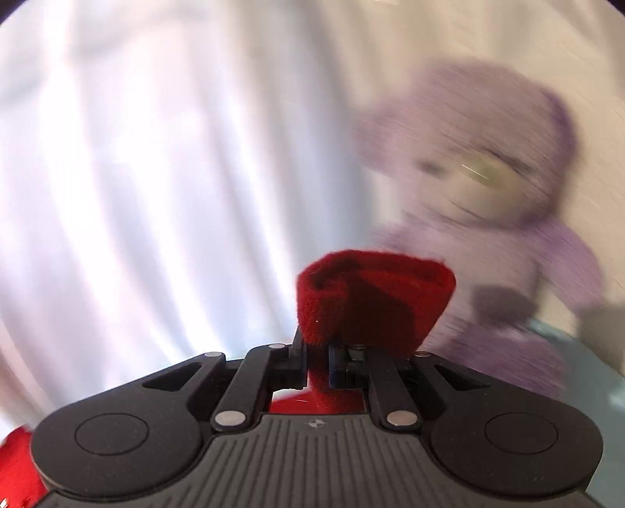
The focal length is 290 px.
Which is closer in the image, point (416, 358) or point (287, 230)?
point (416, 358)

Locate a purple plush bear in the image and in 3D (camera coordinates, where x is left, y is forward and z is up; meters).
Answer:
(488, 203), at (-0.144, 0.211, 0.051)

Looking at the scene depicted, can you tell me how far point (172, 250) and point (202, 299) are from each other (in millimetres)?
88

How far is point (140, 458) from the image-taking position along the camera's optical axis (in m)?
0.038

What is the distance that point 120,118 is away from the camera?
28.9cm

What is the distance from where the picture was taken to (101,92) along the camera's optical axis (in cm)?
26.0

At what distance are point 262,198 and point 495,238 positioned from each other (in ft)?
0.996

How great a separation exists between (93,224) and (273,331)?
1.107 feet

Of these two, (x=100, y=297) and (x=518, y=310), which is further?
(x=100, y=297)

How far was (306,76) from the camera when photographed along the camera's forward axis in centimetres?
38.1

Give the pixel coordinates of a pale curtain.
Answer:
(156, 176)

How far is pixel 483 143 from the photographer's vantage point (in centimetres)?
19.6

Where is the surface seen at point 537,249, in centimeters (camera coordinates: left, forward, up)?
(-21.5, 22.4, 1.4)

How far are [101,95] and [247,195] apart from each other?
0.879 ft

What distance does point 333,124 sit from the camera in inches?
16.67

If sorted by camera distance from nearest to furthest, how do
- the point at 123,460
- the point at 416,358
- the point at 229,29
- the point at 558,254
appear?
1. the point at 123,460
2. the point at 416,358
3. the point at 558,254
4. the point at 229,29

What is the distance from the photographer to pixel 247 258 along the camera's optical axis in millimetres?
419

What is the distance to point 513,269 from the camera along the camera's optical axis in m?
0.234

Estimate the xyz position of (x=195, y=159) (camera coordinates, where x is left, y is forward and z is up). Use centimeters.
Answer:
(16.2, 35.0, 14.0)
